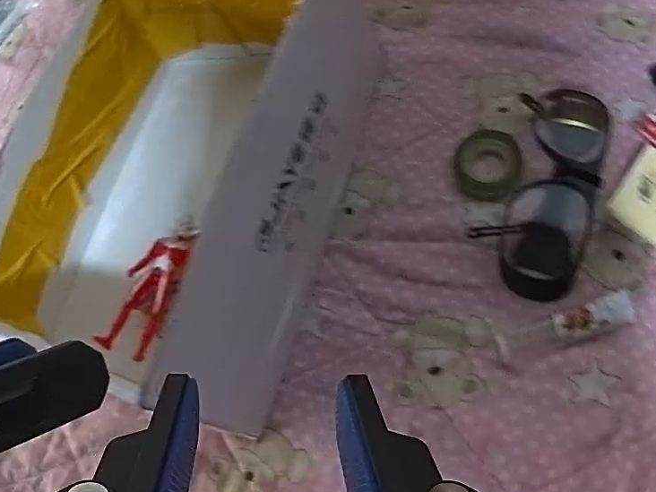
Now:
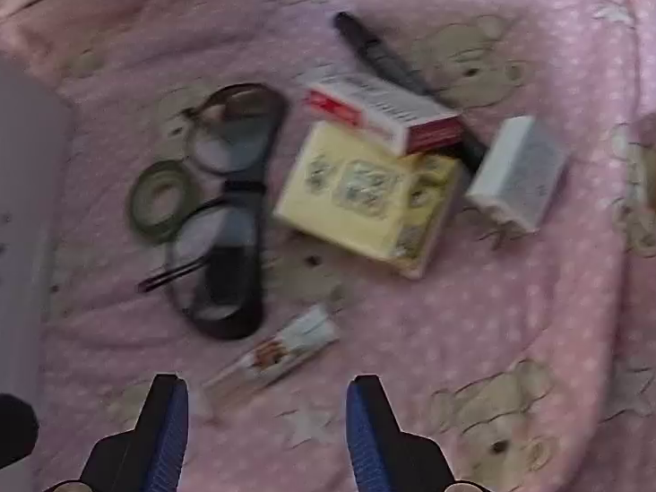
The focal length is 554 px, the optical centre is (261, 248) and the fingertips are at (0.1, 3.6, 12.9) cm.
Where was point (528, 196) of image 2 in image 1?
out of view
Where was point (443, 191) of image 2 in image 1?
out of view
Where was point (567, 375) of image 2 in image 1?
out of view
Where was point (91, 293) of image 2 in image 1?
[396, 225]
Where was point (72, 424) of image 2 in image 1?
[347, 342]
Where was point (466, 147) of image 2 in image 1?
out of view
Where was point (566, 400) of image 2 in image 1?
out of view
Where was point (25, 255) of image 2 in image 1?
[336, 170]
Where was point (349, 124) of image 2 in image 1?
out of view
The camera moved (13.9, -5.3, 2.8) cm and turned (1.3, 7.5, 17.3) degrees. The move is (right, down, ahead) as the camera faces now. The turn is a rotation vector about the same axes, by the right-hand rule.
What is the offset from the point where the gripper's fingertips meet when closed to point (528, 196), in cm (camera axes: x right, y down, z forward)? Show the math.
Same point in image 1: out of view, so can't triangulate
Depth by eye ≈ 21.5 cm
Right of the camera ≈ 11.3 cm
Down from the camera ≈ -2.2 cm
From the fingertips = (right, down, depth) - fingertips = (11.3, -2.2, 21.5) - (0.1, 3.6, 12.9) = (11.2, -5.8, 8.6) cm
Would closing now pinch that exact spot? no
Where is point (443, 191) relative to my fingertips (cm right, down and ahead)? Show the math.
Same point in image 1: out of view, so can't triangulate
Depth by eye ≈ 22.9 cm
Right of the camera ≈ 7.8 cm
Down from the camera ≈ -2.5 cm
From the fingertips = (right, down, depth) - fingertips = (7.8, -2.5, 22.9) - (0.1, 3.6, 12.9) = (7.7, -6.1, 10.0) cm
Would closing now pinch that exact spot? no
